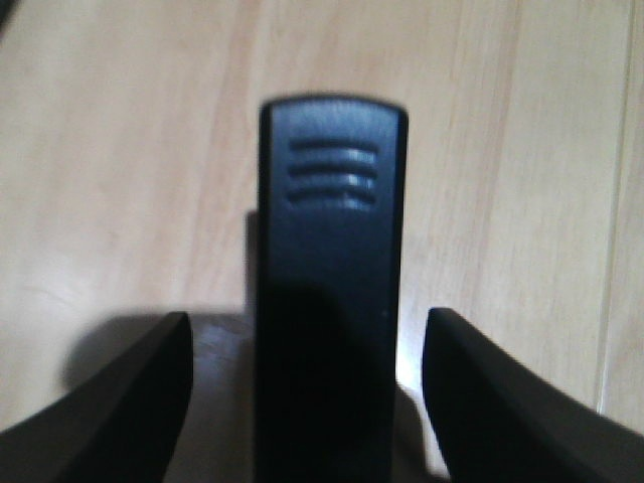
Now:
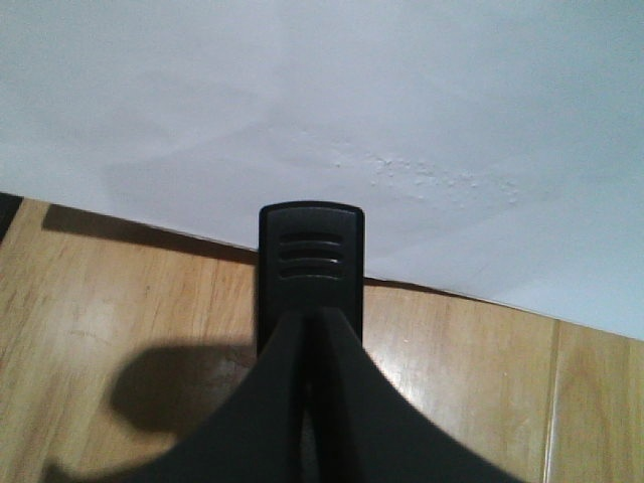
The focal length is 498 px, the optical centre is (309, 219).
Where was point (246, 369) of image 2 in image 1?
[237, 337]
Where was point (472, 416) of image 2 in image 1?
hidden
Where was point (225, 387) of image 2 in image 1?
[213, 357]
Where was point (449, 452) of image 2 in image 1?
on the gripper
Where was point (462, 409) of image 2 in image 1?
hidden
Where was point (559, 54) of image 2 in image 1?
out of view
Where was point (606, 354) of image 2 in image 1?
out of view
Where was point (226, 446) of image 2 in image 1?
on the gripper
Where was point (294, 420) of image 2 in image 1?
on the gripper
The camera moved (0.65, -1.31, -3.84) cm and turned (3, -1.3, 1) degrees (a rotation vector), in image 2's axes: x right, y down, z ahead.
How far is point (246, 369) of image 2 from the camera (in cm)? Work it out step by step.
Same point in image 1: (237, 337)
Lens distortion: small
Corrected for the turn = (237, 337) rotated by (-3, 1.3, -1) degrees = (250, 366)
Shift in x = 250 - 246 = 4 px, too small to triangulate
Estimated depth ≈ 20.8 cm
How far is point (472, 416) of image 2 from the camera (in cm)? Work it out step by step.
Same point in image 1: hidden, so can't triangulate
Estimated depth ≈ 21.0 cm
